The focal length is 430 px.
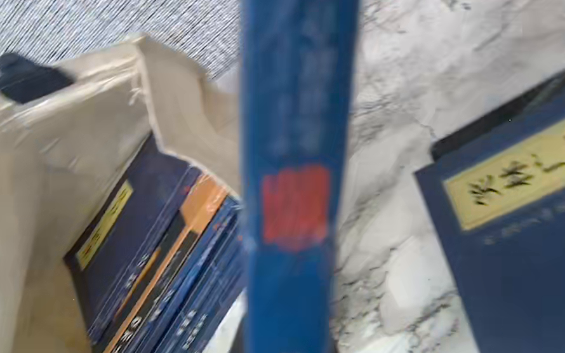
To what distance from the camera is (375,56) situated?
42.9 centimetres

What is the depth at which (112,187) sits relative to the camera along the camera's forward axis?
0.50 metres

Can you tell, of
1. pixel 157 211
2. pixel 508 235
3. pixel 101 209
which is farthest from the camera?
pixel 101 209

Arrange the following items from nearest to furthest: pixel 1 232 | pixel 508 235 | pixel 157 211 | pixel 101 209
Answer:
1. pixel 508 235
2. pixel 1 232
3. pixel 157 211
4. pixel 101 209

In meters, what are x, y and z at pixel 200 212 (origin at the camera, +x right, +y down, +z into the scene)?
(-0.072, 0.026, 0.390)

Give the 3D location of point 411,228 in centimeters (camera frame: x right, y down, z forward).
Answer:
(9.7, 3.4, 33.1)

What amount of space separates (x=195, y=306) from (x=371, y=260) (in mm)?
168

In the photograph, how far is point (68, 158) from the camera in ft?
1.39

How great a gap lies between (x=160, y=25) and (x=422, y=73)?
375 millimetres

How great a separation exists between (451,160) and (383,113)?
0.464 feet

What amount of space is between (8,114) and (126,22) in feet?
0.95

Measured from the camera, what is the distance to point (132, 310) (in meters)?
0.40

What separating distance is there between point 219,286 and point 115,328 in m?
0.10

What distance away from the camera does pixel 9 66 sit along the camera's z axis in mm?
264

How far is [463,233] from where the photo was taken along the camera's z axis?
0.776 feet

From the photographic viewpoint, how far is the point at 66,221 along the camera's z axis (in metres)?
0.47

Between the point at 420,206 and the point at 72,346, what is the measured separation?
358 mm

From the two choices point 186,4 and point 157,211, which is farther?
point 186,4

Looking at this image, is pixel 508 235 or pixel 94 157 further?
pixel 94 157

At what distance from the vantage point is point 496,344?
20.8 cm

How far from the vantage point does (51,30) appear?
57.7 centimetres

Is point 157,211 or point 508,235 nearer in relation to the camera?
point 508,235

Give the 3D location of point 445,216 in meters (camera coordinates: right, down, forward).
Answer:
(0.092, 0.019, 0.247)
